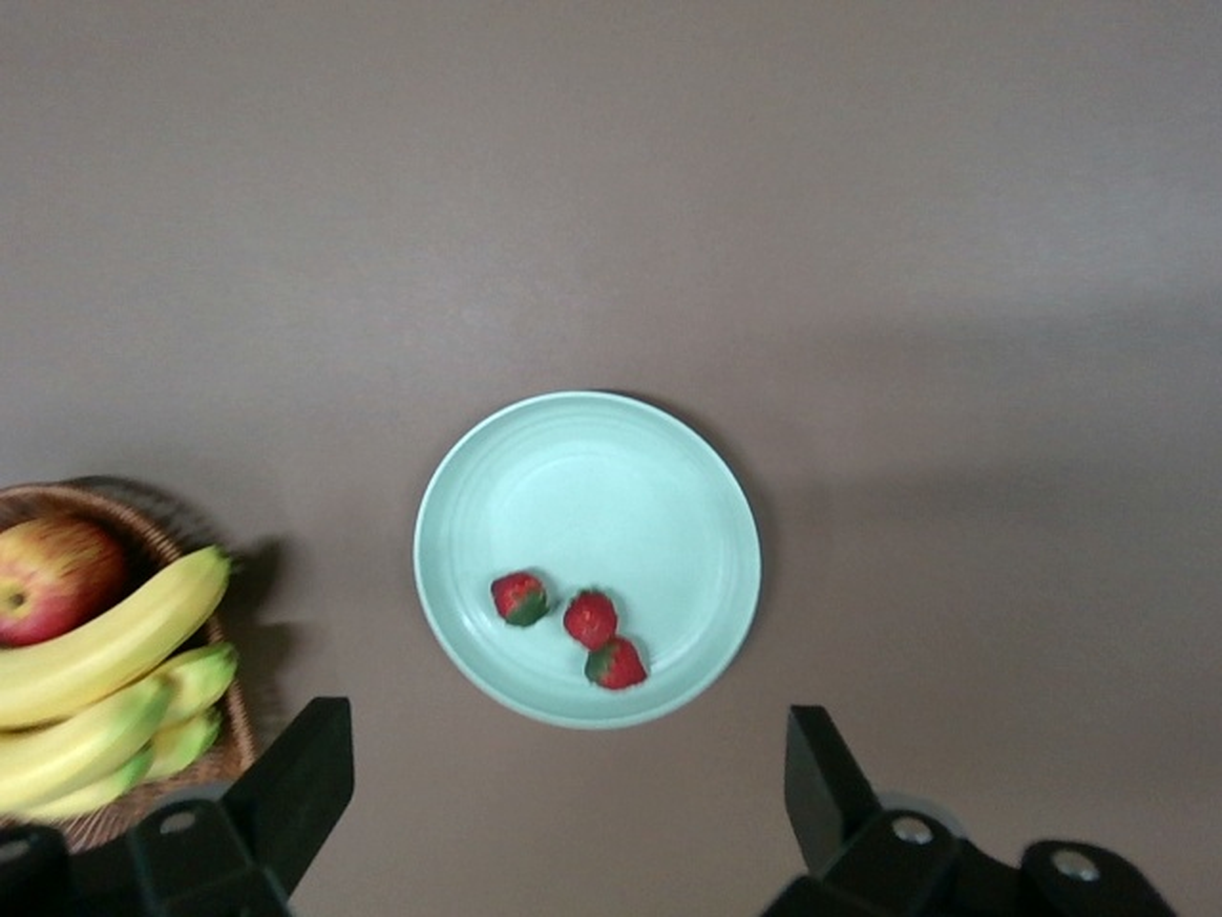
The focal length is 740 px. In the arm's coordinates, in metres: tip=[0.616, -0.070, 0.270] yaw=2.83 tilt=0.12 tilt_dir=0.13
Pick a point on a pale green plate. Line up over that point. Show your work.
Pale green plate: at (650, 480)
Going straight down, the gripper lands at: (651, 507)
Gap right in the picture: about 0.000 m
Gap up in the picture: about 0.016 m
Picture right, in the arm's axes = (cos(yaw), sin(yaw)) = (cos(2.83), sin(2.83)) = (-0.952, 0.307)
Picture up, in the arm's axes = (-sin(yaw), cos(yaw)) = (-0.307, -0.952)
Move = gap right * picture right + gap up * picture up = 0.000 * (-0.952, 0.307) + 0.016 * (-0.307, -0.952) = (-0.005, -0.015) m
New position = tip + move = (0.616, -0.070) + (-0.005, -0.015) = (0.611, -0.085) m
Length of the move = sqrt((-0.005)^2 + (-0.015)^2) = 0.016 m
Already lined up (within 0.02 m)? 0.016 < 0.02, so yes
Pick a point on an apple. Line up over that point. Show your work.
Apple: at (48, 579)
Going straight down, the gripper lands at: (651, 507)
Gap right in the picture: about -0.331 m
Gap up in the picture: about -0.031 m
Picture right, in the arm's axes = (cos(yaw), sin(yaw)) = (cos(2.83), sin(2.83)) = (-0.952, 0.307)
Picture up, in the arm's axes = (-sin(yaw), cos(yaw)) = (-0.307, -0.952)
Move = gap right * picture right + gap up * picture up = -0.331 * (-0.952, 0.307) + (-0.031) * (-0.307, -0.952) = (0.325, -0.072) m
New position = tip + move = (0.616, -0.070) + (0.325, -0.072) = (0.941, -0.142) m
Length of the move = sqrt(0.325^2 + (-0.072)^2) = 0.333 m
Already lined up (within 0.02 m)? 0.333 >= 0.02, so no
